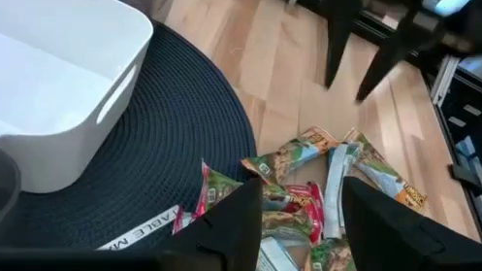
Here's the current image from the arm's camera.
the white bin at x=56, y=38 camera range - 10.5 inches
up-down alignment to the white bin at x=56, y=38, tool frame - 1.8 inches up
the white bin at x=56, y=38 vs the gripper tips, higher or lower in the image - higher
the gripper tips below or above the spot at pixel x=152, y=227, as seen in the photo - above
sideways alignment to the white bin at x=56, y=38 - 7.8 inches to the left
